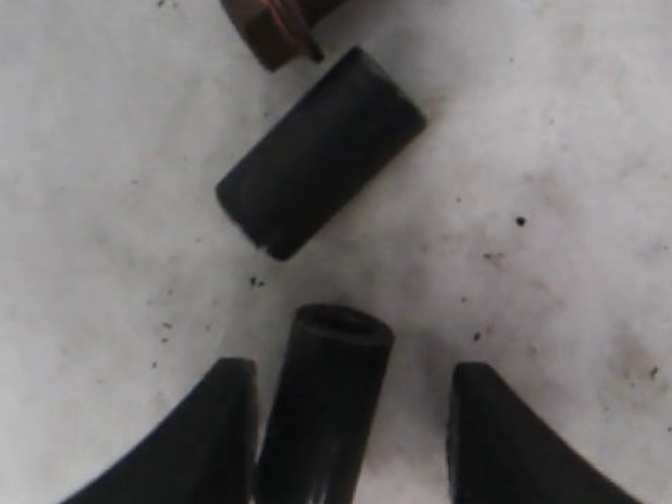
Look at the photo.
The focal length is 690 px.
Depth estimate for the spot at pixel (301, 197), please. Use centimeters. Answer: About 11.0 centimeters from the camera.
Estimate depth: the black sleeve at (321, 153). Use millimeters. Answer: 108 millimeters.
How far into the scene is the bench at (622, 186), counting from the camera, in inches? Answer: I'd say 4.7 inches.
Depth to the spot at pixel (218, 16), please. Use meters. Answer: I'd estimate 0.120 meters.
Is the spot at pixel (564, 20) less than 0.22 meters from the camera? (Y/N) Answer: Y
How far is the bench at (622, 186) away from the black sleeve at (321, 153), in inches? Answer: It's about 2.1 inches.
